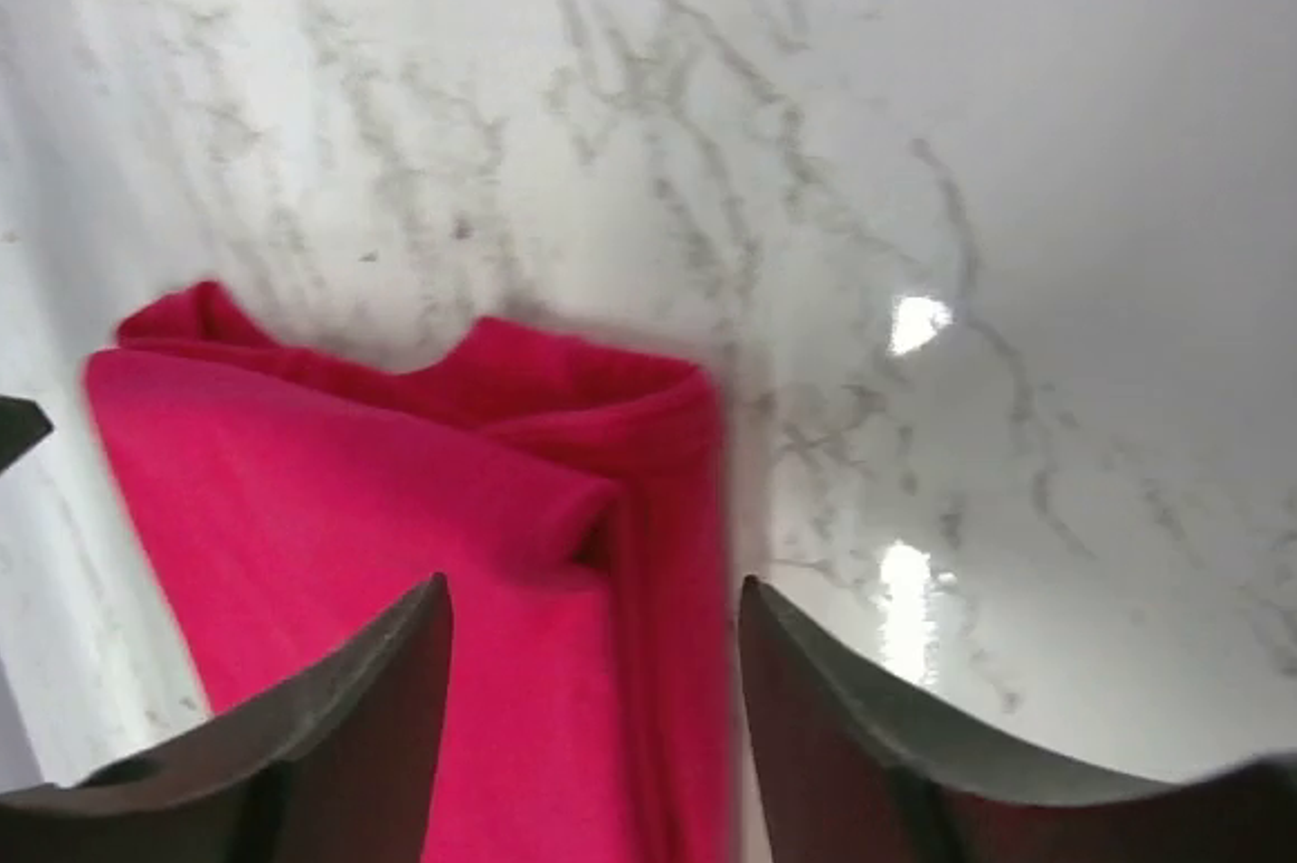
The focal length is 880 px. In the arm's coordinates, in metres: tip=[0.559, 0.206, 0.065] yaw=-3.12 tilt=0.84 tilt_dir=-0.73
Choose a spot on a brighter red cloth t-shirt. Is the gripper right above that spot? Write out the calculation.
Brighter red cloth t-shirt: pixel (542, 468)
Going straight down, the gripper lands at: (672, 558)
Gap right in the picture ≈ -0.021 m
Gap up in the picture ≈ 0.017 m
Picture right, in the arm's axes = (cos(yaw), sin(yaw)) = (cos(-3.12), sin(-3.12)) = (-1.000, -0.022)
Picture up, in the arm's axes = (-sin(yaw), cos(yaw)) = (0.022, -1.000)
Move = gap right × picture right + gap up × picture up = -0.021 × (-1.000, -0.022) + 0.017 × (0.022, -1.000) = (0.021, -0.017) m
New position = tip + move = (0.559, 0.206) + (0.021, -0.017) = (0.580, 0.189) m
Distance to move = √(0.021² + (-0.017)²) = 0.027 m
Lined up (within 0.02 m)? 0.027 ≥ 0.02, so no
